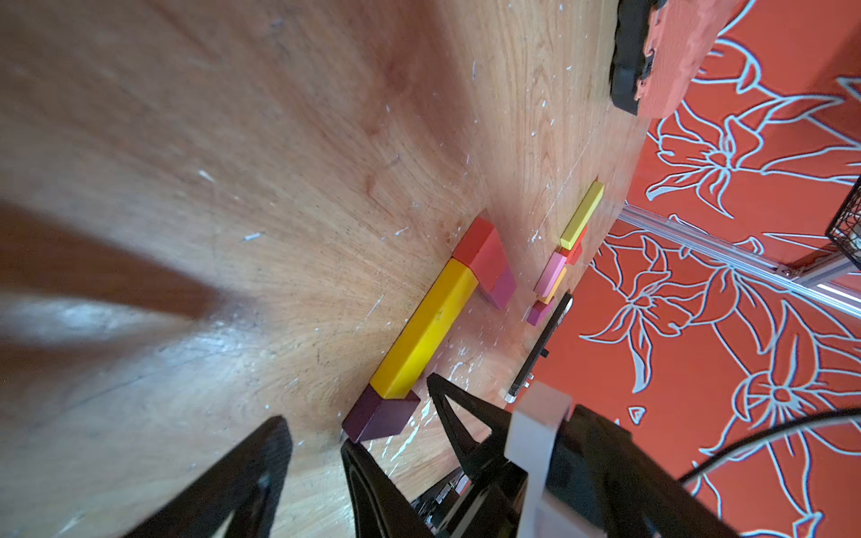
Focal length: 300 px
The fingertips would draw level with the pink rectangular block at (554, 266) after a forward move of 302 millimeters.
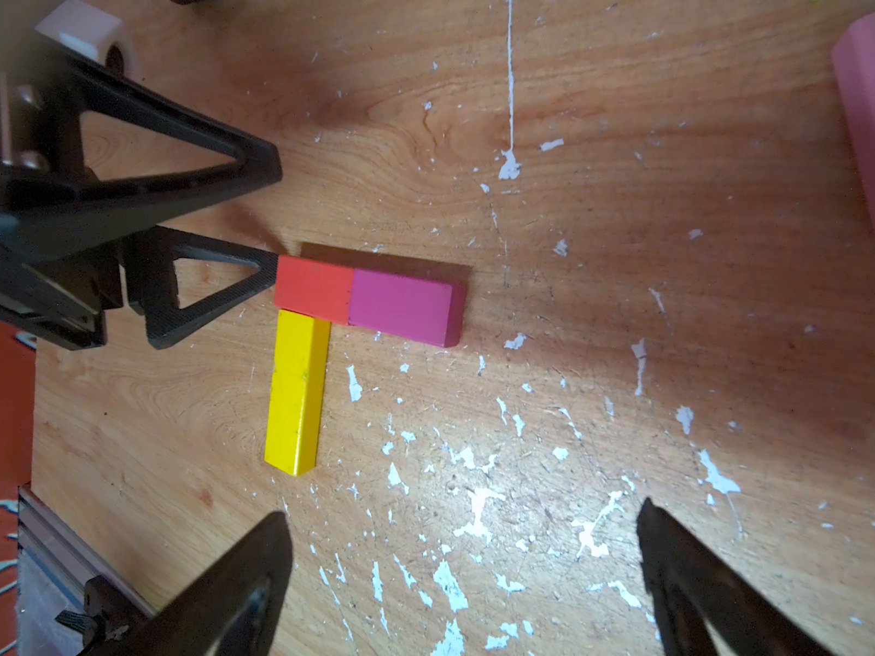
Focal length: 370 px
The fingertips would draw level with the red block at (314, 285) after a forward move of 135 millimeters.
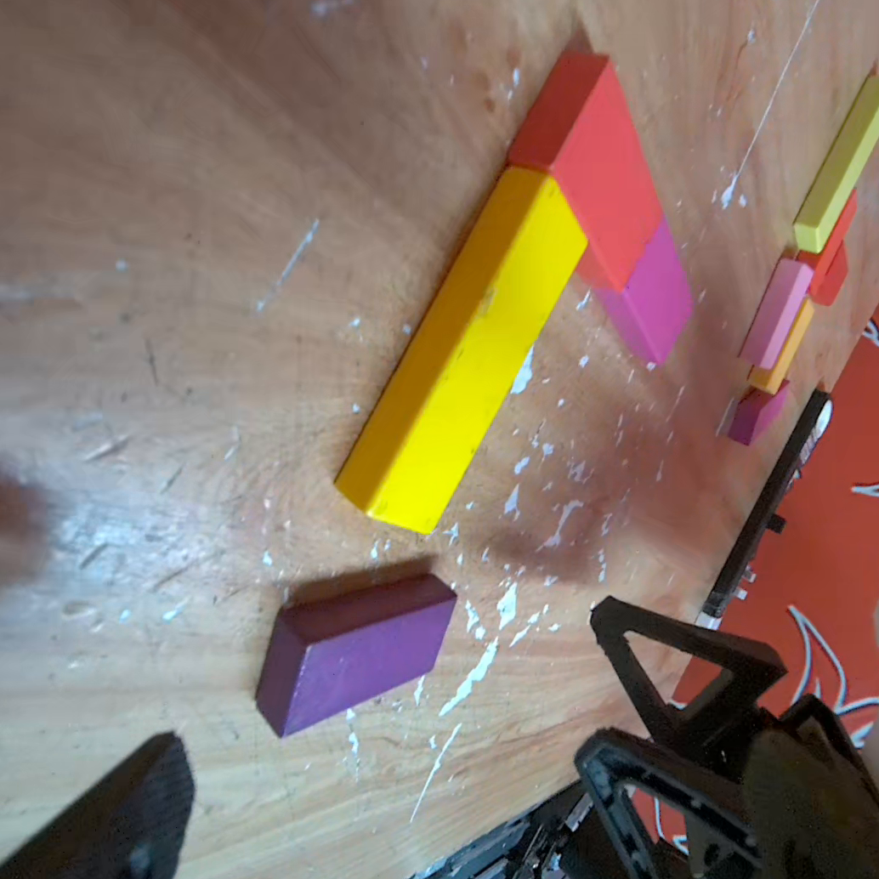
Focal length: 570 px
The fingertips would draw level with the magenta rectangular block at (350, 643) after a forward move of 51 millimeters.
